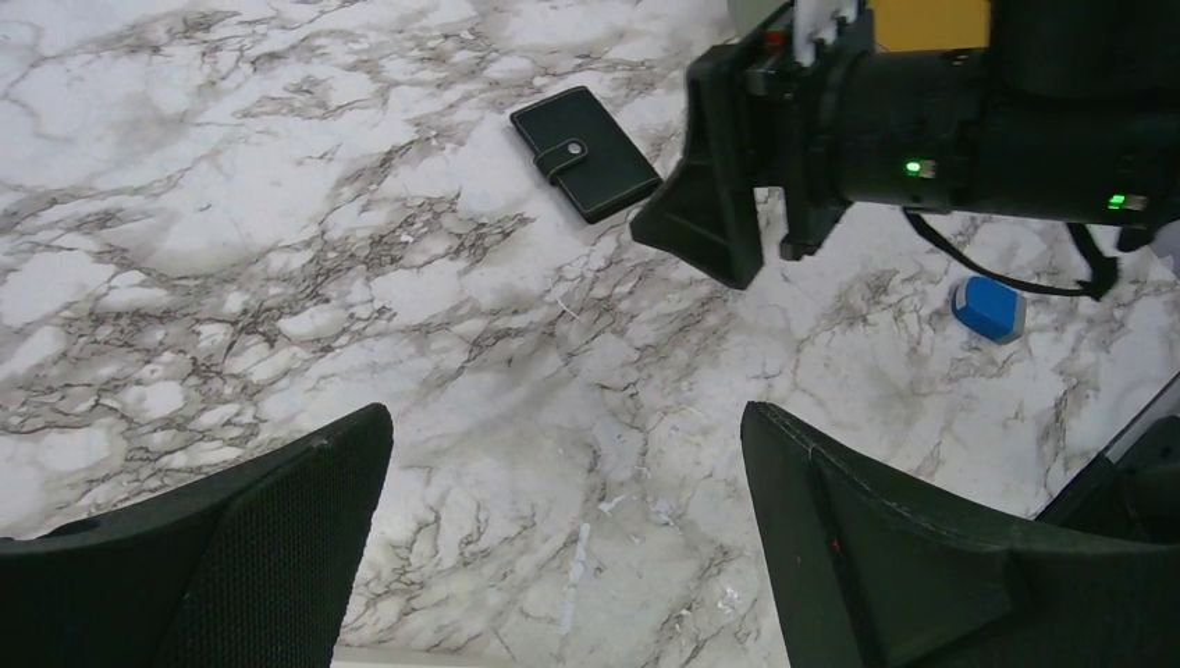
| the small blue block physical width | 2.3 inches. |
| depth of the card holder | 17.9 inches. |
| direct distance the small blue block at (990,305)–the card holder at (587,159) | 13.6 inches. |
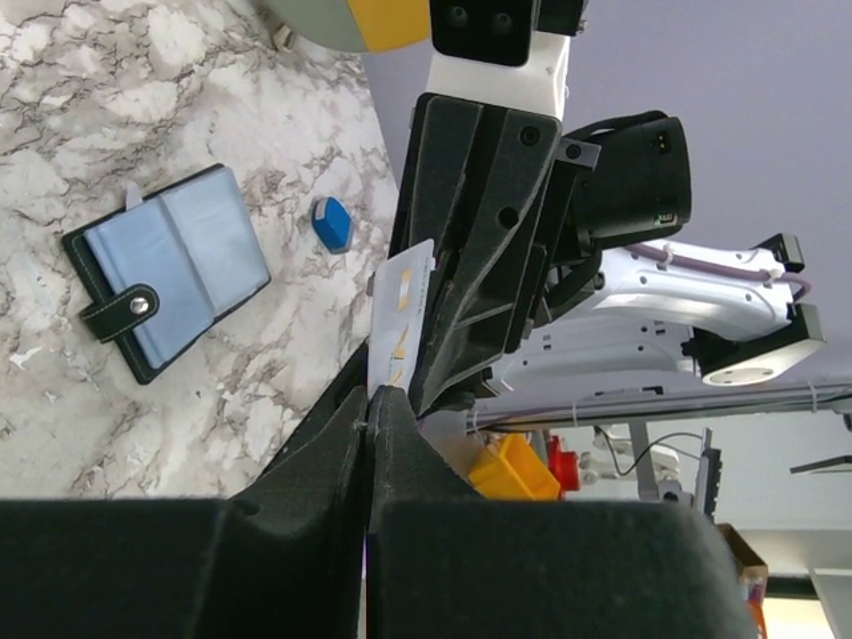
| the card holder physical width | 3.8 inches. |
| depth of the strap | 13.0 inches. |
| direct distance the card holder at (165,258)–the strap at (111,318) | 2.8 inches. |
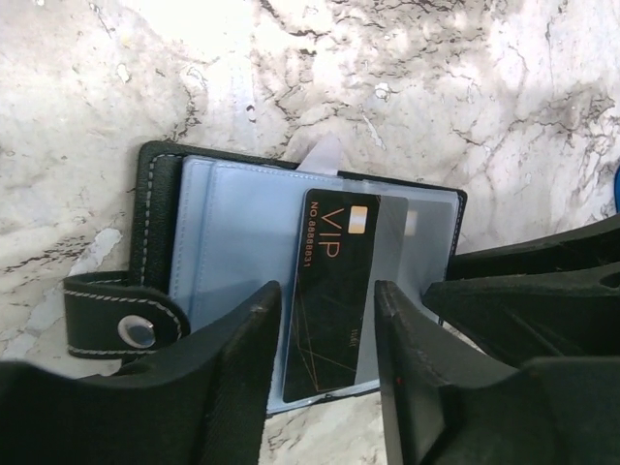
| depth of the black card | 6.4 inches. |
